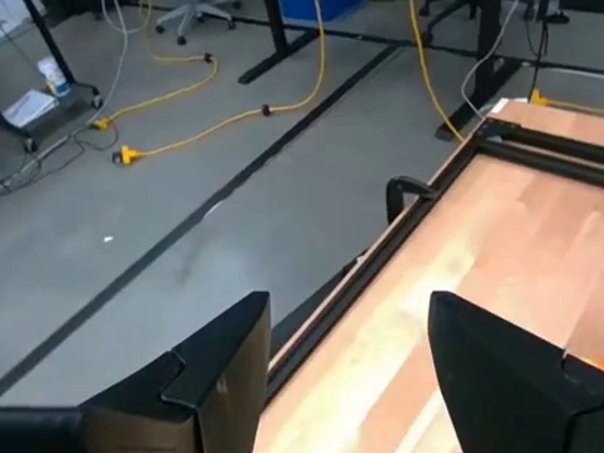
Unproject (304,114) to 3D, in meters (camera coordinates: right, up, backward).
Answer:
(0.009, 0.608, -2.624)

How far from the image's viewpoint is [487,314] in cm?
9.0

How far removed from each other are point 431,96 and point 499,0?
1.814ft

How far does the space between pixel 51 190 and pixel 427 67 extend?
2182 millimetres

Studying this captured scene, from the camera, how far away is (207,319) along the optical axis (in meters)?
1.727

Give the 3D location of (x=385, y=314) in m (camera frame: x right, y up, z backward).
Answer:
(0.109, -0.116, -0.628)

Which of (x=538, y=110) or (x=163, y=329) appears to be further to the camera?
(x=163, y=329)

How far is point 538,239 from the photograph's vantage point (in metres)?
0.674

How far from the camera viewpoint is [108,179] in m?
2.475

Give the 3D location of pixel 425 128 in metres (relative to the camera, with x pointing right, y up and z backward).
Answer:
(0.601, 0.479, -2.353)

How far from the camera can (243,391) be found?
0.084m

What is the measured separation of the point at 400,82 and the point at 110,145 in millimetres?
1684

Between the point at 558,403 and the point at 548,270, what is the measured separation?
25.26 inches

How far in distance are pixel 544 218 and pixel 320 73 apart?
242.6cm

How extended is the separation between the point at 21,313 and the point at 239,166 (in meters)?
1.150

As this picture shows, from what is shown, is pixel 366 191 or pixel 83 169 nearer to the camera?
pixel 366 191

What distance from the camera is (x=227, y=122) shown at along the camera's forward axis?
2.702 meters

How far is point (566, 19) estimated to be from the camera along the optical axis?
1050mm

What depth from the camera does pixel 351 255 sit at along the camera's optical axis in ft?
6.025

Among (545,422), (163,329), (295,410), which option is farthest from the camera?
(163,329)

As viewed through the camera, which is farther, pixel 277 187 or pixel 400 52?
pixel 400 52

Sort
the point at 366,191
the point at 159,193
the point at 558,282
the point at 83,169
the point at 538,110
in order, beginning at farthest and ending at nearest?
the point at 83,169, the point at 159,193, the point at 366,191, the point at 538,110, the point at 558,282

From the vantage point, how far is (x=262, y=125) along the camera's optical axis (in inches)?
103.00
